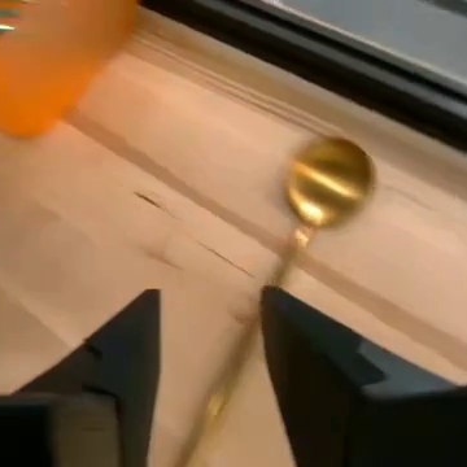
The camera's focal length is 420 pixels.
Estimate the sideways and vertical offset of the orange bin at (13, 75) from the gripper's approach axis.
8.6 cm to the left, 5.6 cm up

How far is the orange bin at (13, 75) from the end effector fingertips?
About 15.4 cm

